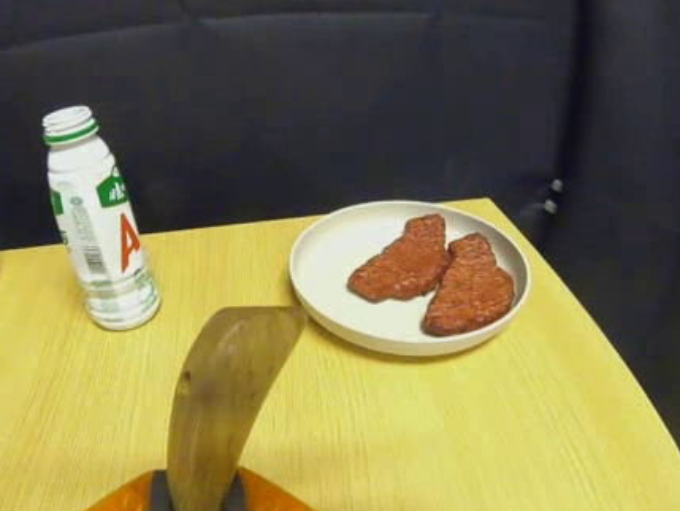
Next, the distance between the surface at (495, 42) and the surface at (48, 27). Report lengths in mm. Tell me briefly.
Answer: It comes to 581 mm.
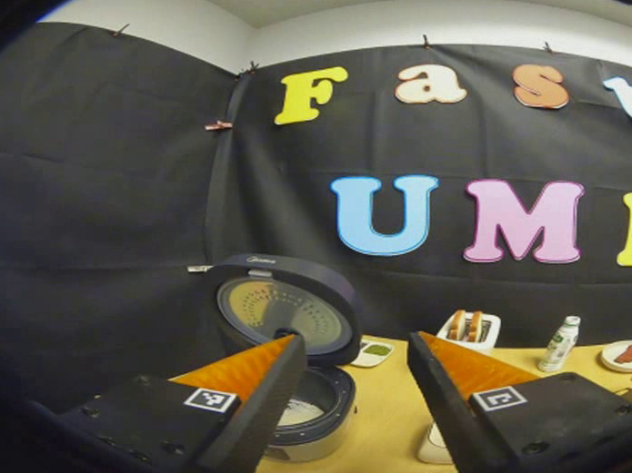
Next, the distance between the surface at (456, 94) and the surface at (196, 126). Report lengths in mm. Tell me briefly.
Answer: It comes to 1100 mm.
